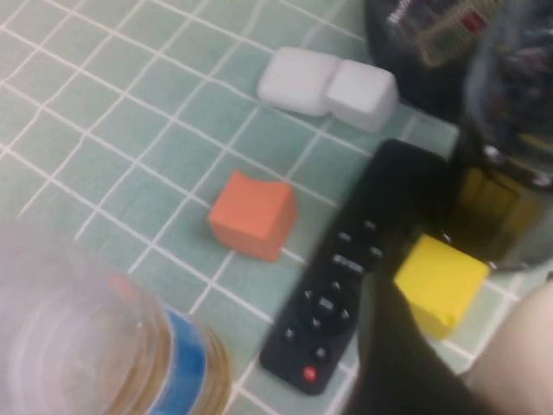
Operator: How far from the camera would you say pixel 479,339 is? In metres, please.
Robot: 0.274
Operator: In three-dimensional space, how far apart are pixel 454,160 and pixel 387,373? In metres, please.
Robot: 0.187
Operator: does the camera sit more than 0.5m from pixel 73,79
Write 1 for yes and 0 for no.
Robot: 0
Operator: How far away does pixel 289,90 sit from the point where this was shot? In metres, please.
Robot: 0.330
